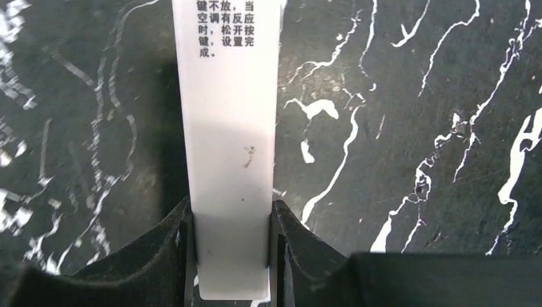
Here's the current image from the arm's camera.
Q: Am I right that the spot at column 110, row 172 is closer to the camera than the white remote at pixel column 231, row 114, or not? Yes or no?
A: no
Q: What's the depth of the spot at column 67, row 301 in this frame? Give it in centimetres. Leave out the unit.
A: 4.4
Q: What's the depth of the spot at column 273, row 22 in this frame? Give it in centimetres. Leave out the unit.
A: 9.5
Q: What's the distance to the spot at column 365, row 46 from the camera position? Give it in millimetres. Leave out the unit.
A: 154
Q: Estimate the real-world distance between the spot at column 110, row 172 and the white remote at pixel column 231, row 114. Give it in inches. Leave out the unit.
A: 2.9
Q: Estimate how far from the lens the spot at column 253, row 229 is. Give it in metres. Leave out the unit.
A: 0.127
